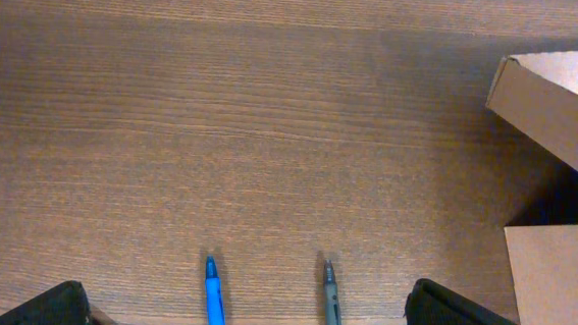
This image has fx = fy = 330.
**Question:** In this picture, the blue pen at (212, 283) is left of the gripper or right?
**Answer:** left

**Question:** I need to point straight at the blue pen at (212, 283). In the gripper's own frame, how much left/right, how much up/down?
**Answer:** left by 3.0 centimetres, down by 10.4 centimetres

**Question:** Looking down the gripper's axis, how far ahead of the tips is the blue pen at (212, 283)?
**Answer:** 11.6 centimetres

